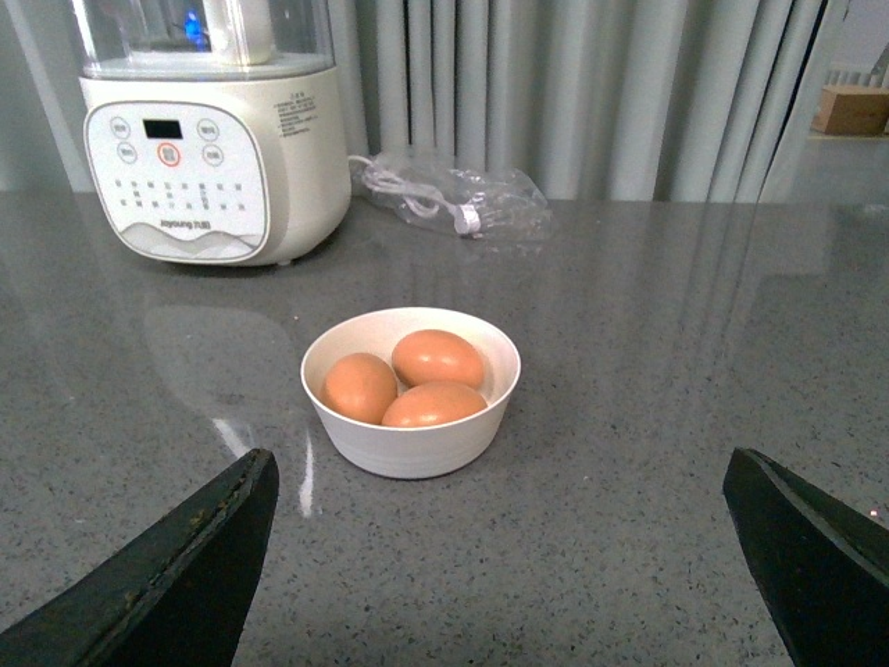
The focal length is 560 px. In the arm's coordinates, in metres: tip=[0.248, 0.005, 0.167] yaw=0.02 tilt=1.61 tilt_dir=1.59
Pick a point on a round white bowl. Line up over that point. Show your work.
Round white bowl: at (413, 442)
Spot straight below the gripper: below the image
Error right in the image ≈ -0.024 m
Error up in the image ≈ 0.130 m
Image right, in the arm's axes = (cos(yaw), sin(yaw)) = (cos(0.02), sin(0.02)) = (1.000, 0.020)
Image up, in the arm's axes = (-sin(yaw), cos(yaw)) = (-0.020, 1.000)
Move = error right × image right + error up × image up = -0.024 × (1.000, 0.020) + 0.130 × (-0.020, 1.000) = (-0.027, 0.130) m
Goal = tip + move = (0.248, 0.005) + (-0.027, 0.130) = (0.221, 0.135) m
Distance to move = √((-0.027)² + 0.130²) = 0.133 m
Lined up before moving (within 0.02 m)? 0.133 ≥ 0.02, so no
